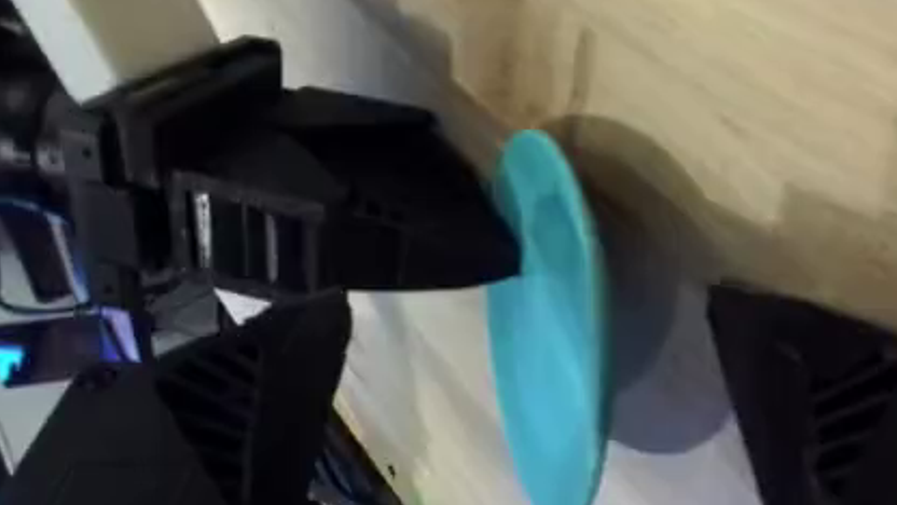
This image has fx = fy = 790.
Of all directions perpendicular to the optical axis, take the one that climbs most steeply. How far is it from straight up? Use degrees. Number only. 28
